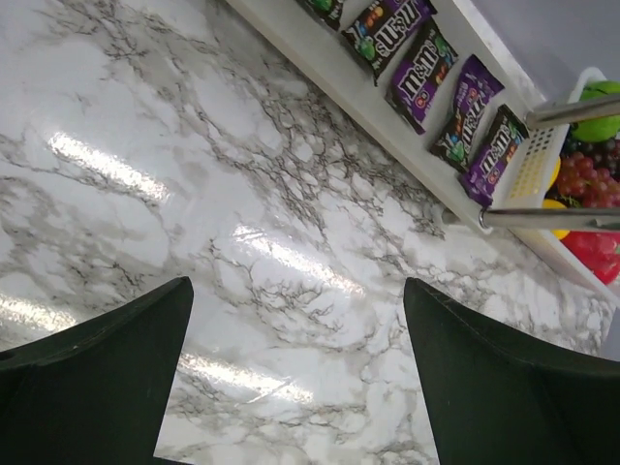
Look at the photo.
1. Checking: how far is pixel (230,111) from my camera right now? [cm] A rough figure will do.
39 centimeters
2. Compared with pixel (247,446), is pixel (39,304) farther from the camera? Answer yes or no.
no
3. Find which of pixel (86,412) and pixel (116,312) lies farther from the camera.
pixel (116,312)
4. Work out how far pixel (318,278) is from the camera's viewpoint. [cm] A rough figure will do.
46 centimeters
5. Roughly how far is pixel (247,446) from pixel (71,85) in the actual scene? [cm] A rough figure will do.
41 centimeters
